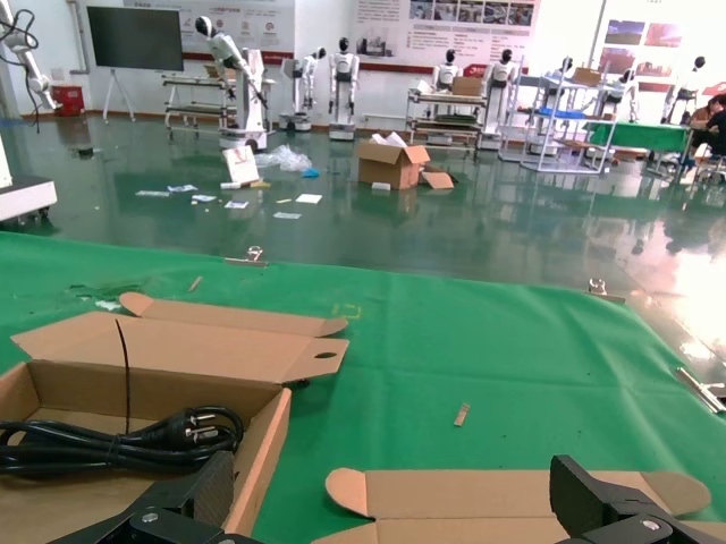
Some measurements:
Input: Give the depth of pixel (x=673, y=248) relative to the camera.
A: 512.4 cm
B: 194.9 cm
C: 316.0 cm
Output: C
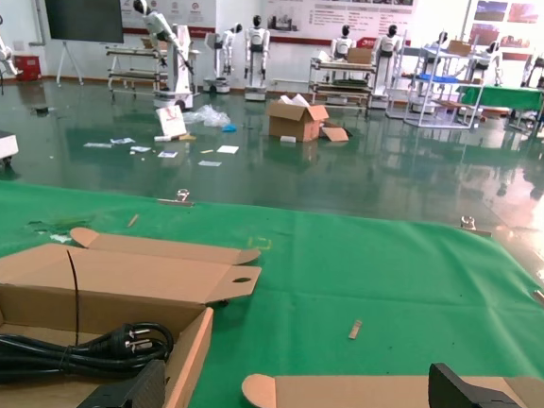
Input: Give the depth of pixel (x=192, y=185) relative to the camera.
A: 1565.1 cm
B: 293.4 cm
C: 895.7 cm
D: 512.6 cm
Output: B
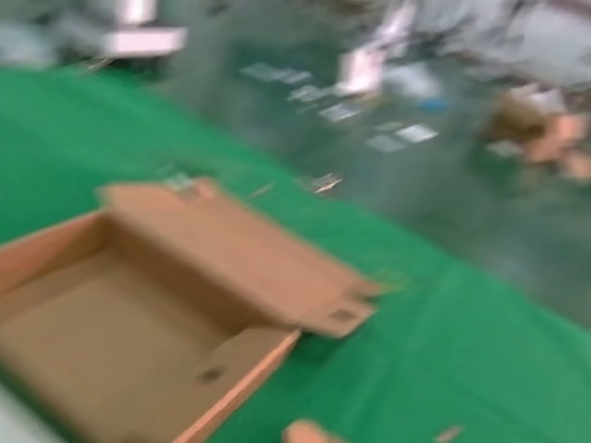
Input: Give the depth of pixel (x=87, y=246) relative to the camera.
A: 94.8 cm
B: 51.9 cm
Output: B
